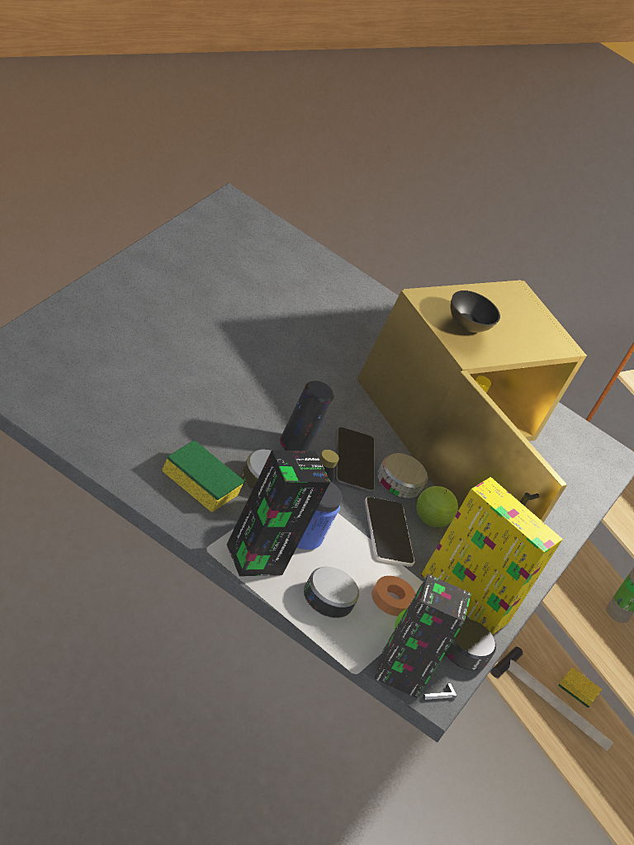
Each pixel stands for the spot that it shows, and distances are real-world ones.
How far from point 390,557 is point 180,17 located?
10.520 feet

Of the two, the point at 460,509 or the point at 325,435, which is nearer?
the point at 460,509

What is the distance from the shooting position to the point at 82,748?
3.652 metres

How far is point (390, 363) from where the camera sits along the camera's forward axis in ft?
10.677

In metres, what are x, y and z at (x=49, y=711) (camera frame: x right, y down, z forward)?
(-0.548, 0.594, 3.689)

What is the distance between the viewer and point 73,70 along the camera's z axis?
555.4 centimetres

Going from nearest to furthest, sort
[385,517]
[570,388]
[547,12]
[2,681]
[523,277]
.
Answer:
[385,517], [2,681], [570,388], [523,277], [547,12]

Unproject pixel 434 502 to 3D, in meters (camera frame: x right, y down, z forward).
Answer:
(0.201, 0.137, 3.064)

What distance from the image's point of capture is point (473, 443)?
121.89 inches

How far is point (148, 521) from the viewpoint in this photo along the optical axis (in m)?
2.864

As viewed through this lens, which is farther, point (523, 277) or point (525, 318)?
point (523, 277)

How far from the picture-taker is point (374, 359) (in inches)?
129.61

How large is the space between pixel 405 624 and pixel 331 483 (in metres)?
0.312

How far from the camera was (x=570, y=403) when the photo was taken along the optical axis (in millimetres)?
5199

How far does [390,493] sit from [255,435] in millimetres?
256

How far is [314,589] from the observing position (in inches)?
111.58

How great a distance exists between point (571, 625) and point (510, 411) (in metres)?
0.793

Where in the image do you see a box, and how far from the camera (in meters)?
[423,635], 2.710 meters
